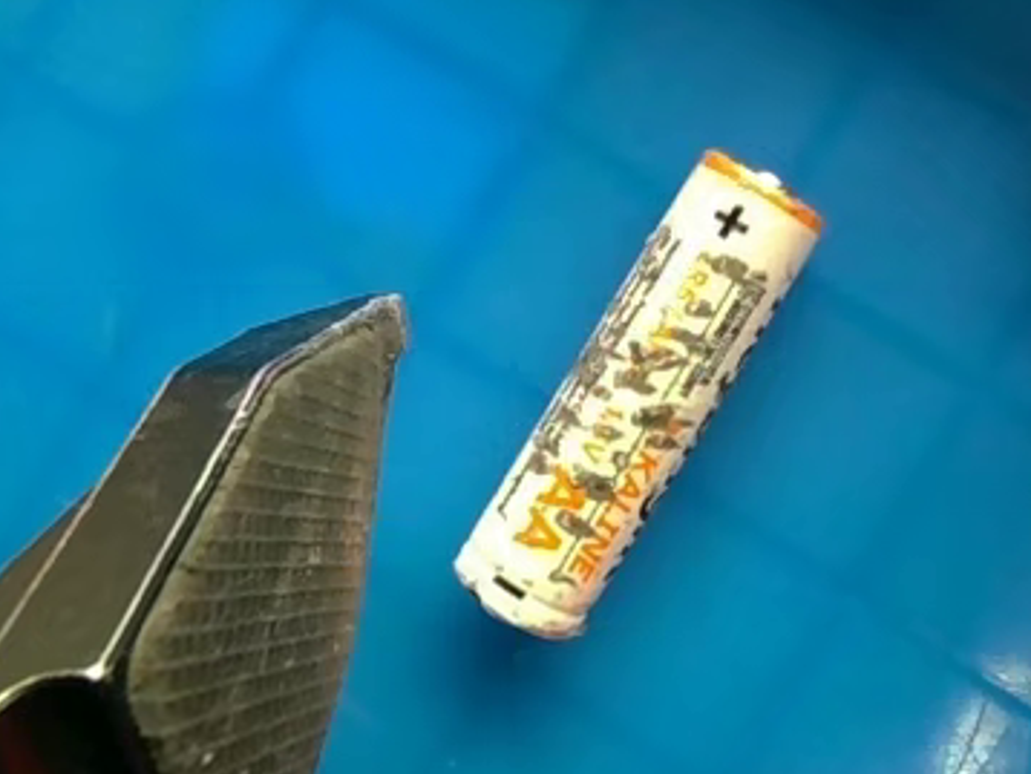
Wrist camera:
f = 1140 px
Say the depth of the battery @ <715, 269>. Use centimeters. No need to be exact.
12 cm
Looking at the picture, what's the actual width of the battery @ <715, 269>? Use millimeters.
15 mm
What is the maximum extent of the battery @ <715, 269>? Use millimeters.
53 mm
